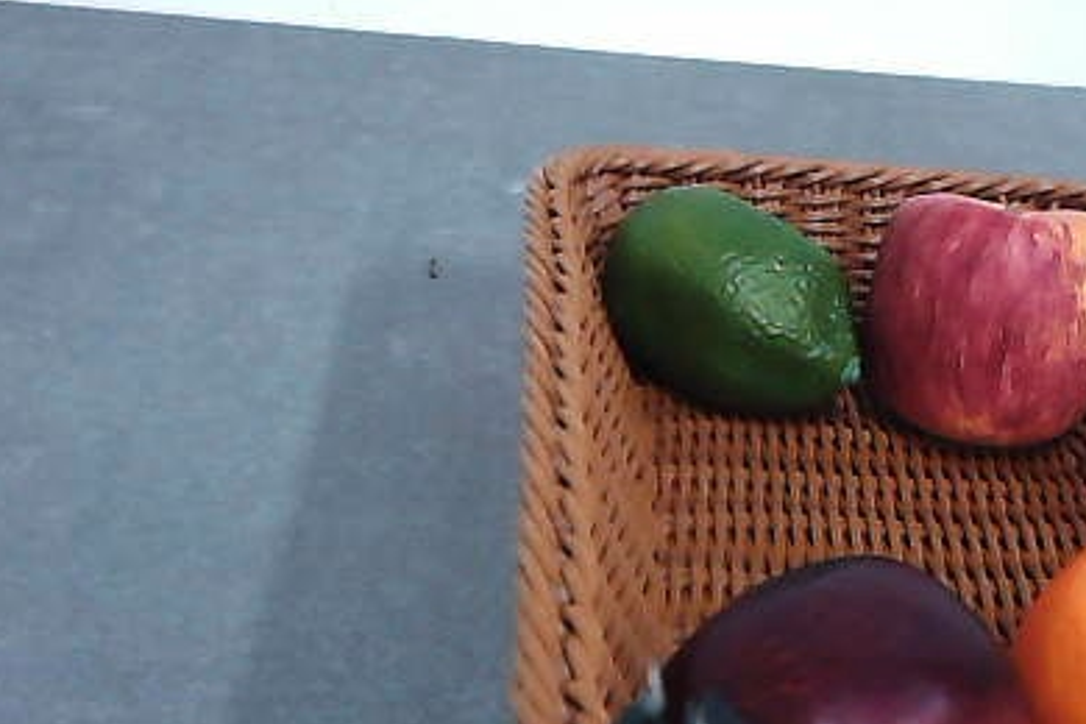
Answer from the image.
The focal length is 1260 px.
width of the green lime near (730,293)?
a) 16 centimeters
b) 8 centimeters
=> b)
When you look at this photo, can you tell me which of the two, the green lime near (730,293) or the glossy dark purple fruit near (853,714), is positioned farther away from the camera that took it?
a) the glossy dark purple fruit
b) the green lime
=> b)
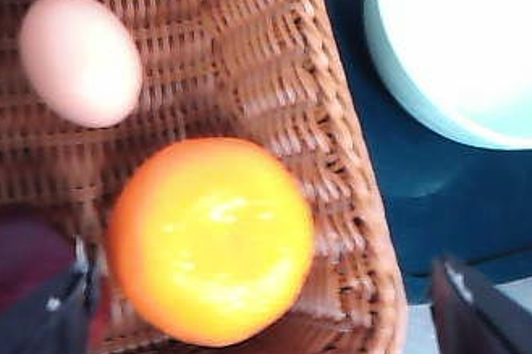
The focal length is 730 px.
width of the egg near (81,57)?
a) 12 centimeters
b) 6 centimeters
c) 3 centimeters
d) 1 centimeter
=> b)
